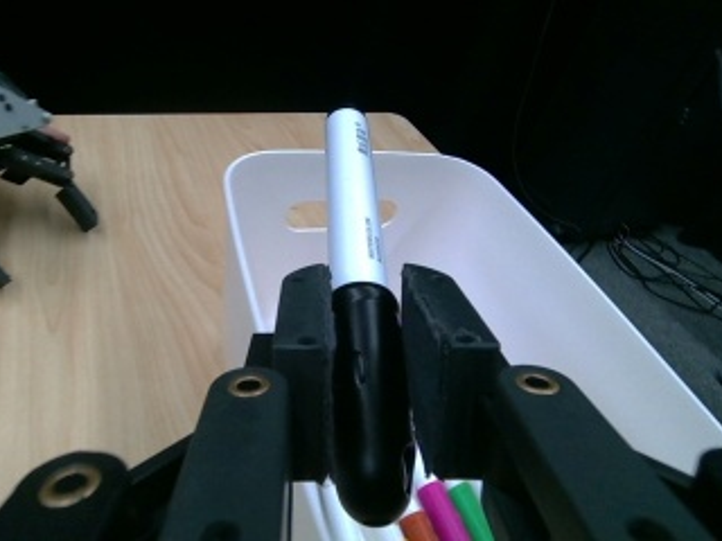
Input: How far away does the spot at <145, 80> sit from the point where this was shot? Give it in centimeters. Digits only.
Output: 99.1
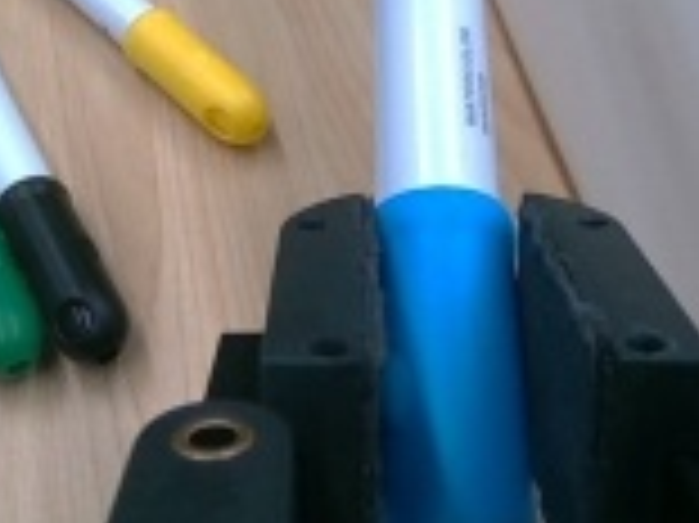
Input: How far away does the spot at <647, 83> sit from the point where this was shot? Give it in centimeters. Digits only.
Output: 19.2
